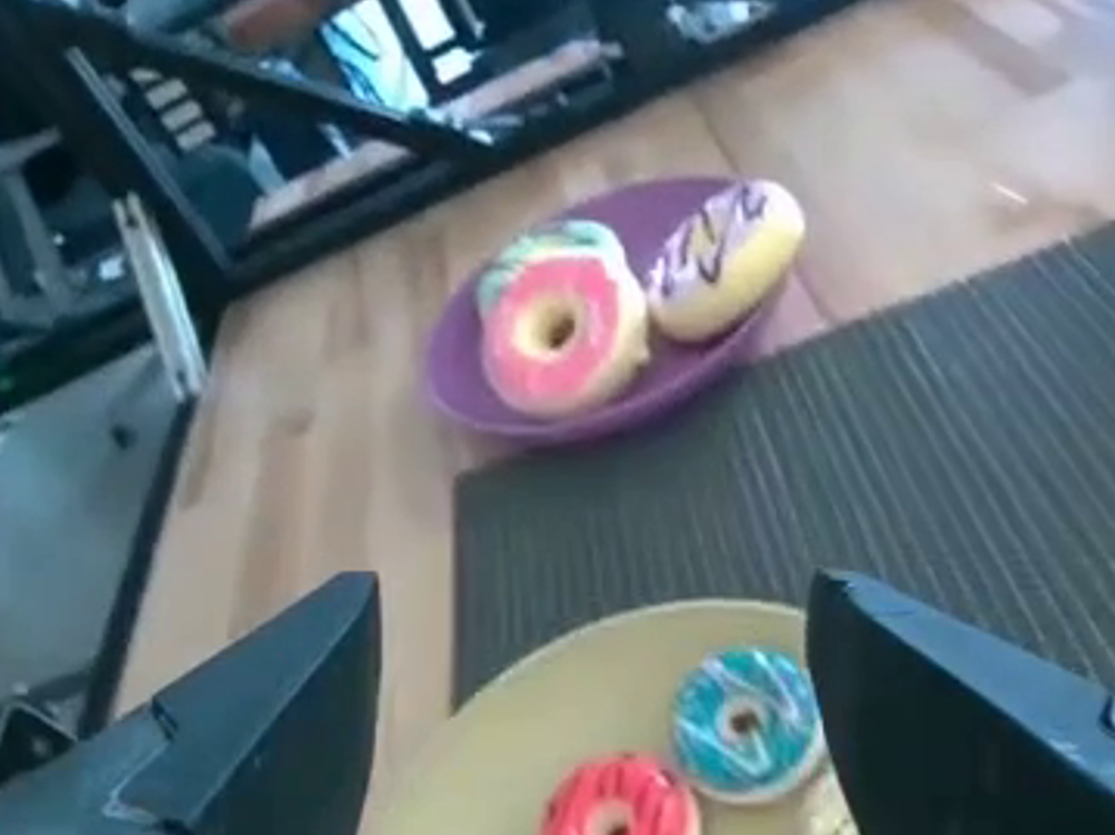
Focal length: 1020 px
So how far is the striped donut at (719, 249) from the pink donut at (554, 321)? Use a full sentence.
The pink donut at (554, 321) lies at a distance from the striped donut at (719, 249) of about 3.3 inches.
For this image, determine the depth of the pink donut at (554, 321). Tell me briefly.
The depth of the pink donut at (554, 321) is 18.9 inches.
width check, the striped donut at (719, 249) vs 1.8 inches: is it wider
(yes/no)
Yes.
